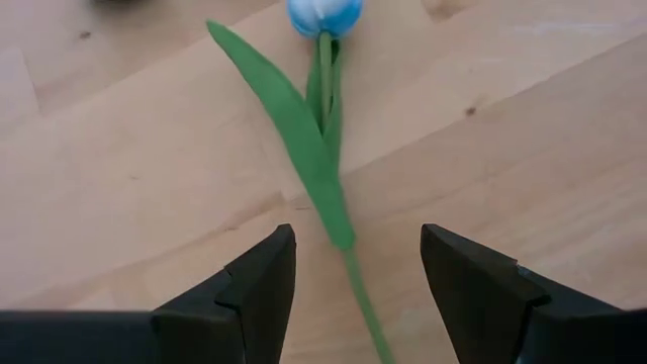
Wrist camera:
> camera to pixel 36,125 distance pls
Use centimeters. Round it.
~17 cm
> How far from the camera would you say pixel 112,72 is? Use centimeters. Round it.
~17 cm
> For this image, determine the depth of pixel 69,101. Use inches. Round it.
~7 in
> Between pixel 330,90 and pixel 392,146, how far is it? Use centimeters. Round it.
~4 cm
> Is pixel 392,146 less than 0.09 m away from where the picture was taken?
No
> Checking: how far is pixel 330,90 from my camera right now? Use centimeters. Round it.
~15 cm
